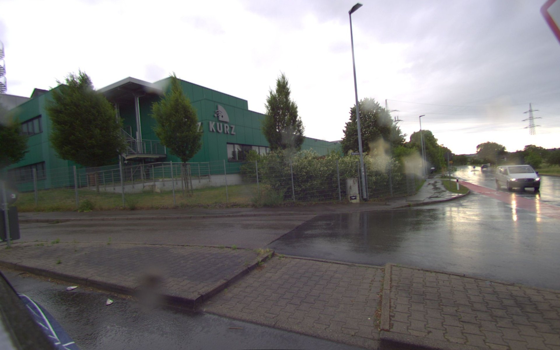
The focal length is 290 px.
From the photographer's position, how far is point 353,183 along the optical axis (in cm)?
1513

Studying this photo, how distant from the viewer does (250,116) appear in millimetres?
26932

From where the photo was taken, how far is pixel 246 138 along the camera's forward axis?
26.2 m

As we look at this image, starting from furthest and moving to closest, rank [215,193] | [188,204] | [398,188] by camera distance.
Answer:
[398,188], [215,193], [188,204]

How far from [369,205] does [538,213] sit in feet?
22.6

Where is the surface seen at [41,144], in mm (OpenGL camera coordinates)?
(-20600, 2514, -25647)

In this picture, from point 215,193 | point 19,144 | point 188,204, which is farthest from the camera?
point 19,144

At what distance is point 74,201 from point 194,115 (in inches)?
334

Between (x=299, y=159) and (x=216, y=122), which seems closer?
(x=299, y=159)

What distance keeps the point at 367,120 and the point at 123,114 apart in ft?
71.4

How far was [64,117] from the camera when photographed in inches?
636

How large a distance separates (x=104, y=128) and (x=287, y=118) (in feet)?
35.7

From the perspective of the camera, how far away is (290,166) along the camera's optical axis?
1465 cm

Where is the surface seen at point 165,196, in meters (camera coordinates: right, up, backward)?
(-6.29, -1.23, -16.64)

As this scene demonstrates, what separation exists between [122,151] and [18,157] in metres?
9.89

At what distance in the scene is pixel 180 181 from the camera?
19.5 meters

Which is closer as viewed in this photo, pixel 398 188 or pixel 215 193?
pixel 215 193

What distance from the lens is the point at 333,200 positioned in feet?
51.0

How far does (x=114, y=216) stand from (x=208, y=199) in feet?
14.8

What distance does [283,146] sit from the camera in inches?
716

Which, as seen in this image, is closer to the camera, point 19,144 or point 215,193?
point 215,193

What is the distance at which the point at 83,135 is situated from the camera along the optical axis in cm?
1634

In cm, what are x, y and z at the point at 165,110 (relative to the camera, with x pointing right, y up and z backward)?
(-574, 320, -1518)
